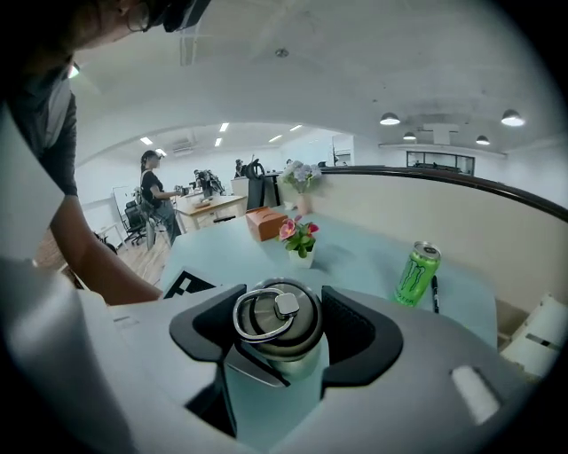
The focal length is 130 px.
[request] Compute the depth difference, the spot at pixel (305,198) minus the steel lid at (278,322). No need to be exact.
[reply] around 2 feet
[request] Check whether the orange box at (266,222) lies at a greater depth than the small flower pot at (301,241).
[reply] yes
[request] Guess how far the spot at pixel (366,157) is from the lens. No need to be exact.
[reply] around 15 feet
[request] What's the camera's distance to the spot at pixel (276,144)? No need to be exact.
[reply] around 18 feet
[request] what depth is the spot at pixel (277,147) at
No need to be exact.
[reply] around 18 feet
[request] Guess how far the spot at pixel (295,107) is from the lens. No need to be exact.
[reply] around 8 feet
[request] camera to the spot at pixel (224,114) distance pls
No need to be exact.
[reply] around 7 feet
